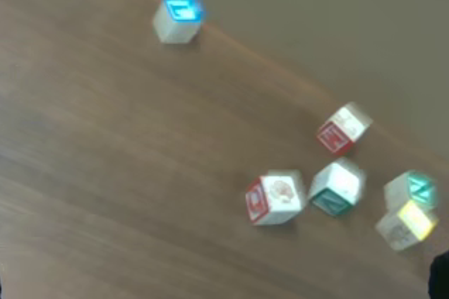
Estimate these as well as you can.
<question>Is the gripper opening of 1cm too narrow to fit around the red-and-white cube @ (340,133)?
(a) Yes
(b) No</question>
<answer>(a)</answer>
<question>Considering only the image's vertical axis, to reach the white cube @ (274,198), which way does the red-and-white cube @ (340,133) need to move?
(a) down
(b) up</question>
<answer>(a)</answer>
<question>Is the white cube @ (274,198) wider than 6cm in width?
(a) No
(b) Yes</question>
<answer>(a)</answer>
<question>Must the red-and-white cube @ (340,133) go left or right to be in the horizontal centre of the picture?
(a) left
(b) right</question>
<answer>(a)</answer>
